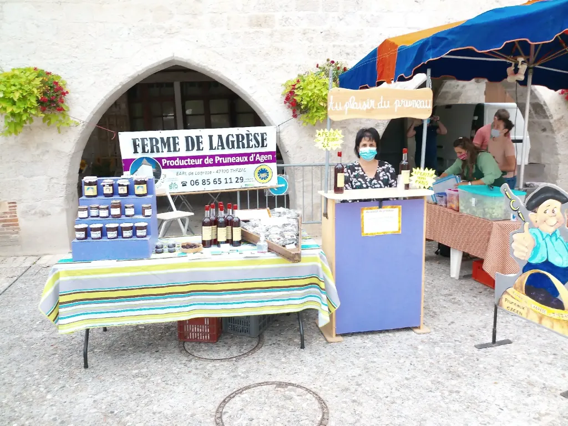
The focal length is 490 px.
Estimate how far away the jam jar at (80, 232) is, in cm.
373.8
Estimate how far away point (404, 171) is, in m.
4.195
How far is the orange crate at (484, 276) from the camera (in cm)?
546.5
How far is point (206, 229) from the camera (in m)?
3.996
